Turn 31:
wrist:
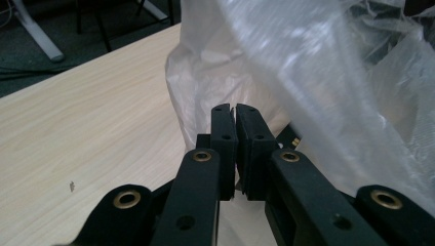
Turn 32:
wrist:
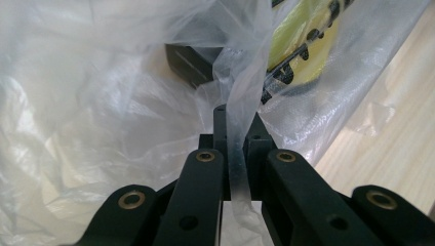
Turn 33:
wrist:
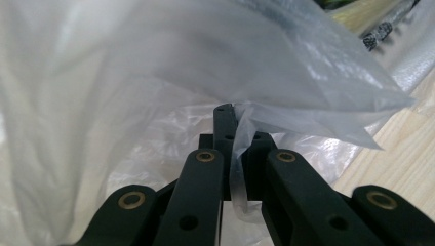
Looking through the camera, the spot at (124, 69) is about 4.2 inches away.
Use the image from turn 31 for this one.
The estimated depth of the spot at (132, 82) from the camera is 18.0 inches.
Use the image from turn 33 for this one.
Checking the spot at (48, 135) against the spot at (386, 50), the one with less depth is the spot at (48, 135).
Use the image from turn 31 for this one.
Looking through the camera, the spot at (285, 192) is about 2.5 inches away.
